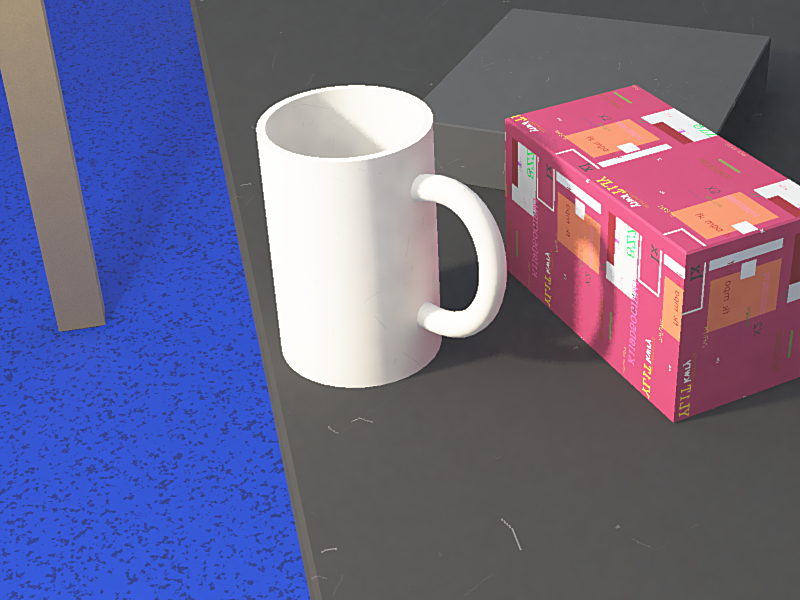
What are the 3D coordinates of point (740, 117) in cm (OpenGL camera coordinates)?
(17.1, 9.2, -68.4)

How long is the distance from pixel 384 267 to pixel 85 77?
2463mm

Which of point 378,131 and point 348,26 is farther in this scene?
point 348,26

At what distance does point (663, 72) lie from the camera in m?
0.695

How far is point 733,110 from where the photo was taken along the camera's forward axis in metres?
0.661

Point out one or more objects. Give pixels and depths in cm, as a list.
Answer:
- box (657, 246): 48.1 cm

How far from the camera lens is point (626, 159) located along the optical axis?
52.6 centimetres

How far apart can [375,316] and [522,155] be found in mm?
97

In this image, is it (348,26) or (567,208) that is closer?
(567,208)

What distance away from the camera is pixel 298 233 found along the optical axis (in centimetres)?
50.3

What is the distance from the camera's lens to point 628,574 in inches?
17.38

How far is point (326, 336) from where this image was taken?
524mm

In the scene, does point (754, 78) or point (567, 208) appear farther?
point (754, 78)

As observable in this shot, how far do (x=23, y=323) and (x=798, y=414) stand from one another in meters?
1.709

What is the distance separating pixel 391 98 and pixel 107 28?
8.783 feet

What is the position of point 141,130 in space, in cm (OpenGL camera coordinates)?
(-49.5, 32.4, -261.0)

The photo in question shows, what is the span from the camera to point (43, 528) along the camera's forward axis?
5.470ft

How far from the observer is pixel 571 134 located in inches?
21.50
